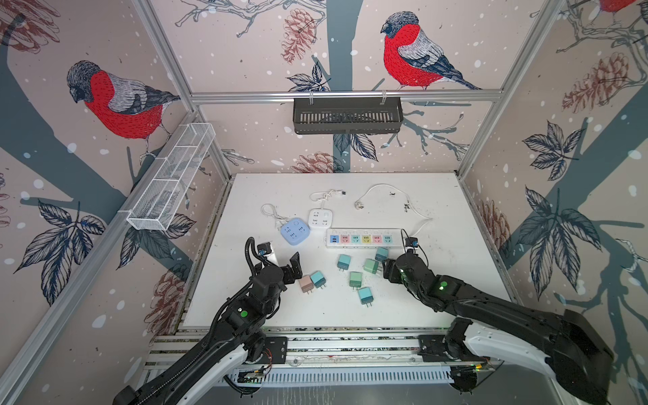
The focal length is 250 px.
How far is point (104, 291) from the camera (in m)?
0.630
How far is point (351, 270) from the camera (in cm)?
91.6
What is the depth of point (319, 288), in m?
0.871
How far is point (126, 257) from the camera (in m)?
0.681
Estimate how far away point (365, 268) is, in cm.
90.3
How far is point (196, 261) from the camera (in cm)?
100.2
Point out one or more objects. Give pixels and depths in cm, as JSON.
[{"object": "teal charger beside pink", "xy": [318, 279], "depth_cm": 87.1}, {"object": "blue square power socket", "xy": [296, 231], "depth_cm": 100.1}, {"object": "pink USB charger plug", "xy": [306, 285], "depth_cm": 86.0}, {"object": "white square power socket", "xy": [318, 217], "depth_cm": 103.9}]
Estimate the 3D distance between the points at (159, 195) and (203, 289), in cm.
36.6
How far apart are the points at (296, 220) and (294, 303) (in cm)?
33.1
